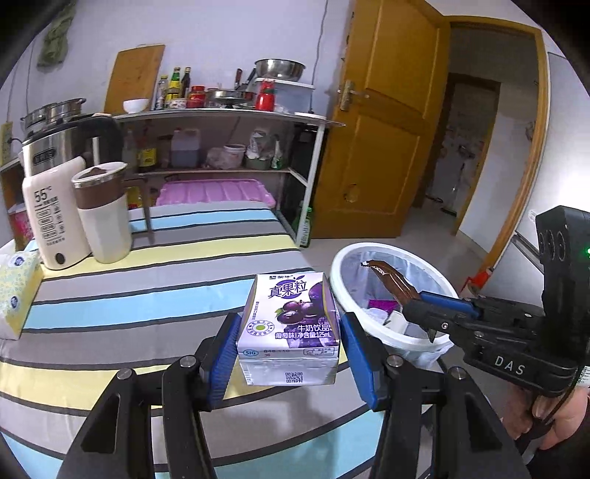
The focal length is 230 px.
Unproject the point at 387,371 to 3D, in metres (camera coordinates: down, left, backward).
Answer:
(0.043, -0.035, -0.072)

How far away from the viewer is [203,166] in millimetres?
1092

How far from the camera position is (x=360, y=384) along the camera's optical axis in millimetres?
79

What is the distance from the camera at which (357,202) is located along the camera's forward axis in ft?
4.470

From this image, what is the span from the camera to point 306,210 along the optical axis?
113.3 cm

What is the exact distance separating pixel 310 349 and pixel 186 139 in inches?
47.58

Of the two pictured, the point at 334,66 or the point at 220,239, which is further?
the point at 334,66

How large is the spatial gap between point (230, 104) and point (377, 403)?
1.066 meters

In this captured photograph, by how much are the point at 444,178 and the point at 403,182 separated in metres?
2.116

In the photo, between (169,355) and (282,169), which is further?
(282,169)

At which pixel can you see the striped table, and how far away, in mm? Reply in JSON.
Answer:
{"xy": [110, 306], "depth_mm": 207}

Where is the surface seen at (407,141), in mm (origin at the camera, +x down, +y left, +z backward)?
(-747, -738, -1183)

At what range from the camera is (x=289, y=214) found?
1402 millimetres

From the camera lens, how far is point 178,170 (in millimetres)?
1025

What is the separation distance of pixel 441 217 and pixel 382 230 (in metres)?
1.762

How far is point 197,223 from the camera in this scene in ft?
1.276

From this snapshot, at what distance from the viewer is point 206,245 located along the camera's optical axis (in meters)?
0.340

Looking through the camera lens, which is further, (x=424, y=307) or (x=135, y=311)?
(x=135, y=311)
